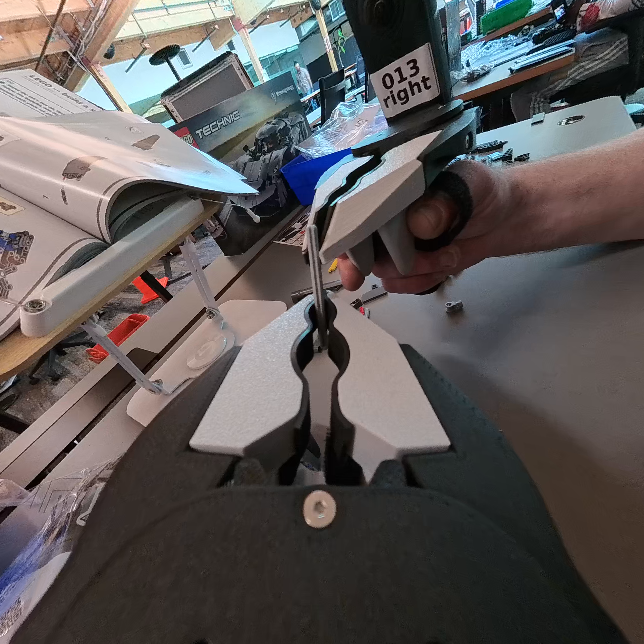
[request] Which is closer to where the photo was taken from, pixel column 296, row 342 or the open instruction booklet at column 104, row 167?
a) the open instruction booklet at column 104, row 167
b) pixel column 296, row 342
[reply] b
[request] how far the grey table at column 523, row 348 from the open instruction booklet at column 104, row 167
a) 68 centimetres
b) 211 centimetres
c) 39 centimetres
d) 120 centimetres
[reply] c
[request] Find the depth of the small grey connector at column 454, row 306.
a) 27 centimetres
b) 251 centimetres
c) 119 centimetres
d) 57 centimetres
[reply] a
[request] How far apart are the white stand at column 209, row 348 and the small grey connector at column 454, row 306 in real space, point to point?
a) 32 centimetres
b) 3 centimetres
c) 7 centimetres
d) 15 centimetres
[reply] a
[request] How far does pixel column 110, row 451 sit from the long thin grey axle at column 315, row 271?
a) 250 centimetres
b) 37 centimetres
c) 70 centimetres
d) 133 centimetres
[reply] b
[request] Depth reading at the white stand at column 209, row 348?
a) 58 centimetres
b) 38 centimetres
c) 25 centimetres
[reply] b
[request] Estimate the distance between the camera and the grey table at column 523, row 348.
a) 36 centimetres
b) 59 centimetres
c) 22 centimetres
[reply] c
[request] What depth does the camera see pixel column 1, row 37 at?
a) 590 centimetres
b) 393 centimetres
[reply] b
